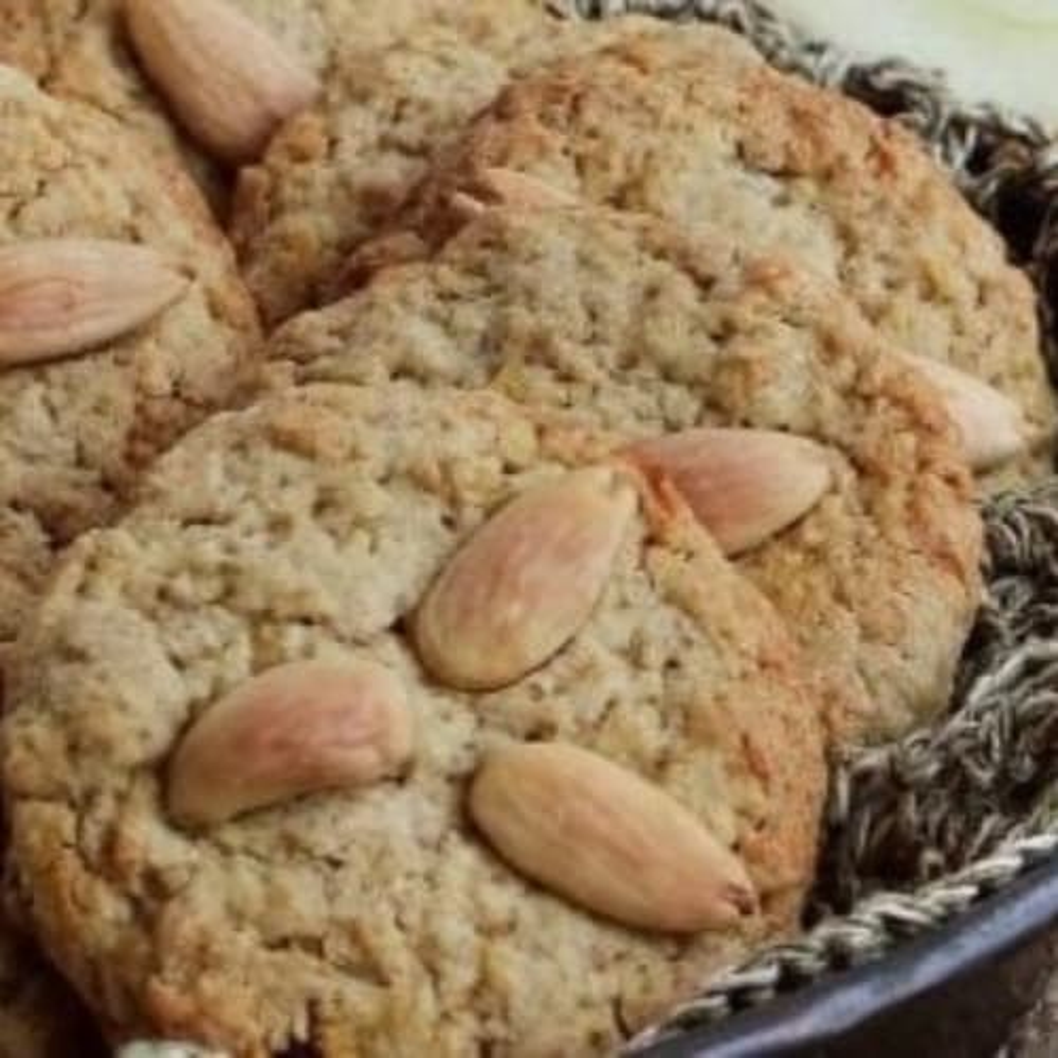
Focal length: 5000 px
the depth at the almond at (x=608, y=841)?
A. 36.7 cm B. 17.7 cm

A.

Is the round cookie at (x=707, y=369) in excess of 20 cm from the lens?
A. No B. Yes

B.

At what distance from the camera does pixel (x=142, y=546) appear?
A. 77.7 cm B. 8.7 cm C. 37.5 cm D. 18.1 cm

C.

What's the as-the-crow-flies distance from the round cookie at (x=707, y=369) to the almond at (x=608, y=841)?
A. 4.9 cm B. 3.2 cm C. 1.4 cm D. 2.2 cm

A.

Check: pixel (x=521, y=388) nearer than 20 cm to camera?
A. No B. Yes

A.

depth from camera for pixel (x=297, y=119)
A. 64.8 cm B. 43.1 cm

B.

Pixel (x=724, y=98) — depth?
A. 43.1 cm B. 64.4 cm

A.

